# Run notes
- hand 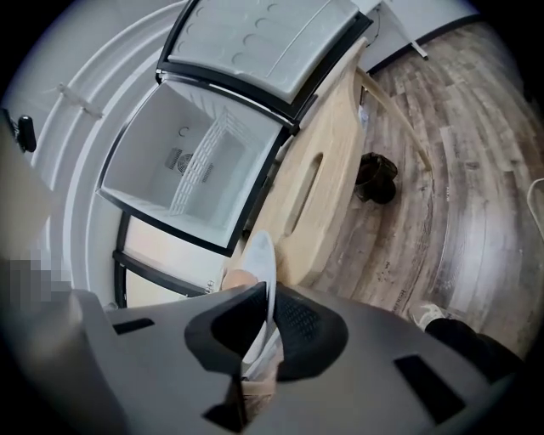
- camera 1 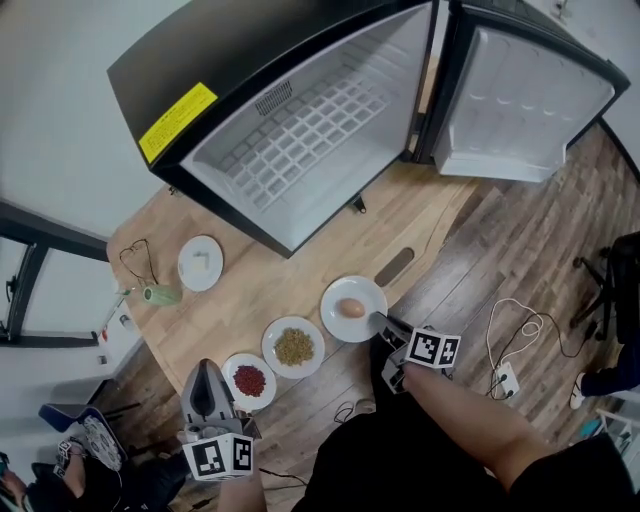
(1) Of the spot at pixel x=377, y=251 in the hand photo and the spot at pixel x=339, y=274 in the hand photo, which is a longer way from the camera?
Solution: the spot at pixel x=339, y=274 in the hand photo
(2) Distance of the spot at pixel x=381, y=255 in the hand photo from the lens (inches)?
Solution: approximately 22.9 inches
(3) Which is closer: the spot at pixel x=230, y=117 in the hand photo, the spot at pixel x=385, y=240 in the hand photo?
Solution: the spot at pixel x=230, y=117 in the hand photo
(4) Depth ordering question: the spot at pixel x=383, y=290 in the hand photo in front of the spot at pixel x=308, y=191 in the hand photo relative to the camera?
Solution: no
